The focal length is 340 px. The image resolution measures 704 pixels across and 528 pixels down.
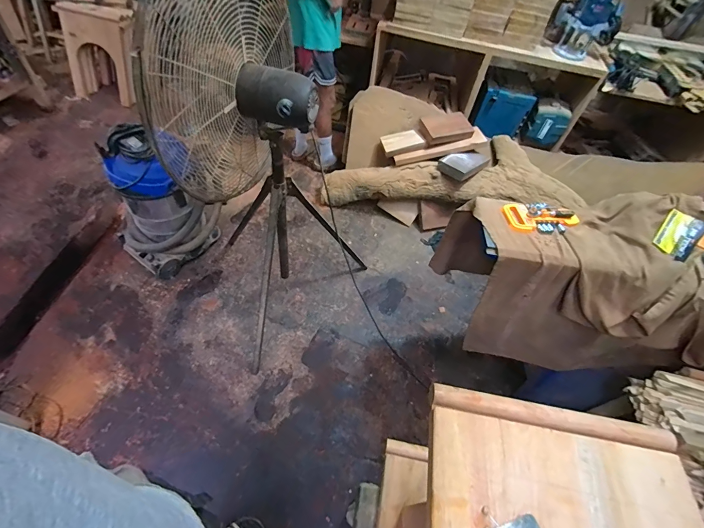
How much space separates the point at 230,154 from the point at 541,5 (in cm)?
196.3

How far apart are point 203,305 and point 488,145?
1951 mm

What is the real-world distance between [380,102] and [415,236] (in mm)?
904

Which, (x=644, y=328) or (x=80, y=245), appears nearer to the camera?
(x=644, y=328)

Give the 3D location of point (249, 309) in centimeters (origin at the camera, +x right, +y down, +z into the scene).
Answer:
(-52.7, 23.4, 175.9)

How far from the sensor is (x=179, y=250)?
1.776 metres

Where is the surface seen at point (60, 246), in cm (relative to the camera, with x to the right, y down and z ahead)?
(-163.0, -9.7, 191.1)

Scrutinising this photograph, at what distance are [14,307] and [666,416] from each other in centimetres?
271.2

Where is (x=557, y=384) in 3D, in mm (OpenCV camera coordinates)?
(832, 486, 1381)

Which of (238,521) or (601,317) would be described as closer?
(601,317)

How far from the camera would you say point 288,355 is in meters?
1.619

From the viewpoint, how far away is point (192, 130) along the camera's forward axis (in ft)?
3.198

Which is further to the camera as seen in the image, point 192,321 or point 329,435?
point 192,321

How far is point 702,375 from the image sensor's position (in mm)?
1136

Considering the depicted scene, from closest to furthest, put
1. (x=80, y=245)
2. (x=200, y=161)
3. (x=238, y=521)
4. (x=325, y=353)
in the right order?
(x=200, y=161)
(x=238, y=521)
(x=325, y=353)
(x=80, y=245)

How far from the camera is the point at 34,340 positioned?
1.599m

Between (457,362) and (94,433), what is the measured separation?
5.205 ft

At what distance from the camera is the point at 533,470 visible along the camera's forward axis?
1.607 ft

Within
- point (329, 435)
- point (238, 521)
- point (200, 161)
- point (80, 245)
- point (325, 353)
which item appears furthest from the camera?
point (80, 245)

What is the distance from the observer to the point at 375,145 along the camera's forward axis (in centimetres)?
223.1

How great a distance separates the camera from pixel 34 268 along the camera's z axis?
1.799 meters

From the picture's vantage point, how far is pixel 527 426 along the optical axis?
1.719 ft

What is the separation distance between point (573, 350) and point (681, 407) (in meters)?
0.314
